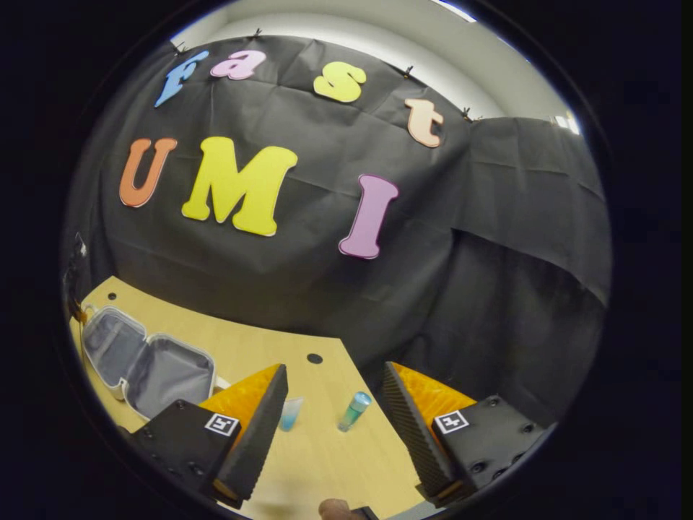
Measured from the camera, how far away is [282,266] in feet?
2.58

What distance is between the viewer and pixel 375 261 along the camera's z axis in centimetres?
90.9

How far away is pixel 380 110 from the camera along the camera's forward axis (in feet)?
2.54

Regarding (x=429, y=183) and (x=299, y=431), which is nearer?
(x=299, y=431)

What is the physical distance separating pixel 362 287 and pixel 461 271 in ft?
1.58

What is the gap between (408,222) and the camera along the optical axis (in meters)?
0.94

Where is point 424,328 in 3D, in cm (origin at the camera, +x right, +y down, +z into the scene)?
(39.3, 37.6, 108.3)

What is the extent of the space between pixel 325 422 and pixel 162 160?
107.0 cm

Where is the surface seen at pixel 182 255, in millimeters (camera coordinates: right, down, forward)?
(-555, -33, 668)

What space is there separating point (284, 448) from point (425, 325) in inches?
36.18

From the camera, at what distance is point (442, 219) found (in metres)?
0.99

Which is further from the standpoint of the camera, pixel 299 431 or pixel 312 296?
pixel 312 296

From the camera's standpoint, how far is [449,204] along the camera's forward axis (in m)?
0.99

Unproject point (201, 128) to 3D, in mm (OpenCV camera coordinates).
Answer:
(-494, -546, 596)

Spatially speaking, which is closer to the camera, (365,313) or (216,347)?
(216,347)

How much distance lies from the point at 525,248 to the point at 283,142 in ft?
3.22

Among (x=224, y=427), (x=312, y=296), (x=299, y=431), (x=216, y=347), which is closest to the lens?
(x=224, y=427)

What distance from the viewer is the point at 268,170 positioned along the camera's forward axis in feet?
2.33

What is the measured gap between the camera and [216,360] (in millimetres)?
547

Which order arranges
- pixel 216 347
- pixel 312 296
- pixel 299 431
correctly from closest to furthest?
pixel 299 431 < pixel 216 347 < pixel 312 296

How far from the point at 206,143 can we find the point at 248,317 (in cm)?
73.2

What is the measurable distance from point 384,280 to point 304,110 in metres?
0.81

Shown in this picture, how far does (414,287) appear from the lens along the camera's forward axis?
99.6cm
